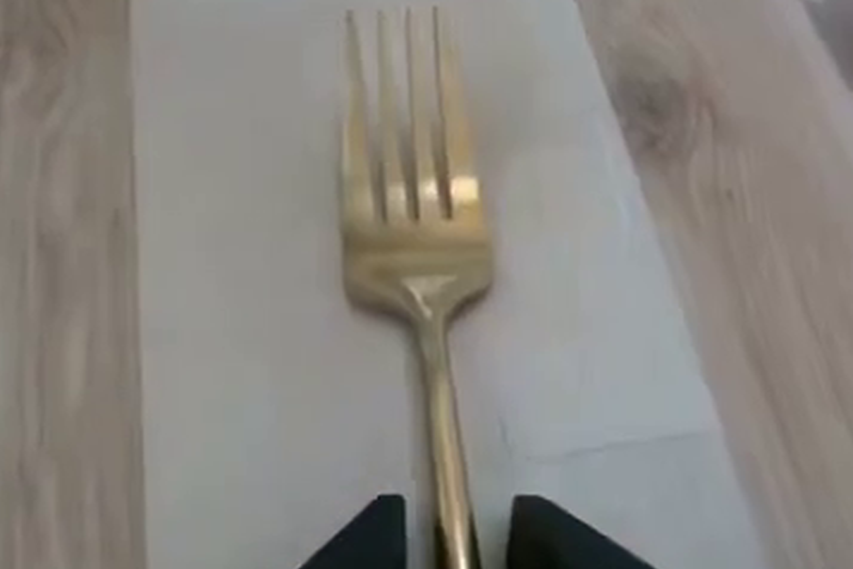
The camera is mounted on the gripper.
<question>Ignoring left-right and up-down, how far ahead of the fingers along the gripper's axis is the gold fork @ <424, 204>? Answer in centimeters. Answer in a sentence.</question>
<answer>The gripper's remaining advance to be level with the gold fork @ <424, 204> is 2.3 centimeters.</answer>
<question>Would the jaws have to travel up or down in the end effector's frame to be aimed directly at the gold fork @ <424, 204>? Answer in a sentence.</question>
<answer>In the tool frame, pointing straight at the gold fork @ <424, 204> requires the gripper to move up.</answer>
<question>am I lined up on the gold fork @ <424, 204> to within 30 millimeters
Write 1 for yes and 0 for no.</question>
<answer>0</answer>
